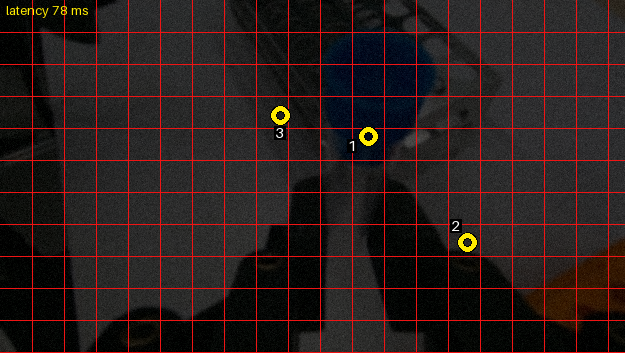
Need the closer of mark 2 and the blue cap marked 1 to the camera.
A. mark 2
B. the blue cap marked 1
B

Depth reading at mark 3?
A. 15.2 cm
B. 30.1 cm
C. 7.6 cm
B

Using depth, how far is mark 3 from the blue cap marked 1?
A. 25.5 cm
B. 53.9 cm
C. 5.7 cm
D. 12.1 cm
A

